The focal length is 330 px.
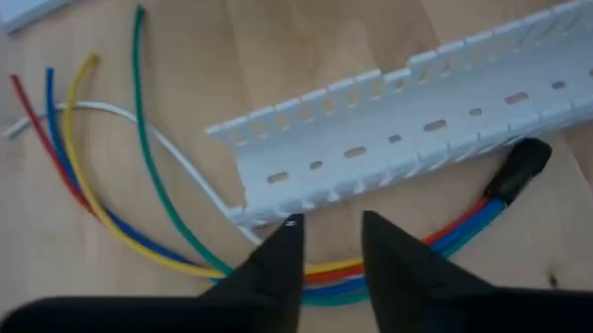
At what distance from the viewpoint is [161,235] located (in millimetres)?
209

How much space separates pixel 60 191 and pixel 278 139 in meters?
0.164

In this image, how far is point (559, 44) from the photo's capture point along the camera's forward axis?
17.6cm

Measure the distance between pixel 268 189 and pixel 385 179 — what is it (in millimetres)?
65

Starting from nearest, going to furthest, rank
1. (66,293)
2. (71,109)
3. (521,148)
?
(521,148) → (66,293) → (71,109)

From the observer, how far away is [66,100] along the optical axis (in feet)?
0.814

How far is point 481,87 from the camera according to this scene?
0.584ft

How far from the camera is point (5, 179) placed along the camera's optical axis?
0.239 m

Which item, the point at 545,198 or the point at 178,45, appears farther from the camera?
the point at 178,45

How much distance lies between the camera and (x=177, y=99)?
0.232 metres

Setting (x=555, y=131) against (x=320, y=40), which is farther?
(x=320, y=40)

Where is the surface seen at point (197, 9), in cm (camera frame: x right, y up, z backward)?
(-7.5, 11.9, -24.9)

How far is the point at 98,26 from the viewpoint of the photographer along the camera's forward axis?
0.261 metres

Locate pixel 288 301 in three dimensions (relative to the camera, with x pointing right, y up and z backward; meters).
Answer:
(-0.002, -0.027, -0.064)

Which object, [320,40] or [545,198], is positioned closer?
[545,198]

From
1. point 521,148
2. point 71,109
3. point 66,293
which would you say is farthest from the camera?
point 71,109

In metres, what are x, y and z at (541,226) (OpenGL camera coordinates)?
(0.130, -0.032, -0.170)

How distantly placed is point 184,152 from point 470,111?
0.177 meters

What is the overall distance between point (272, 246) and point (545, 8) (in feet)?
0.783

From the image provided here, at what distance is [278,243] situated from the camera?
7.9 centimetres

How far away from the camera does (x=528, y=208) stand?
17.4 centimetres

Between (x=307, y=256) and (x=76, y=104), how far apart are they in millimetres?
205

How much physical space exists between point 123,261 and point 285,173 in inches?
4.80
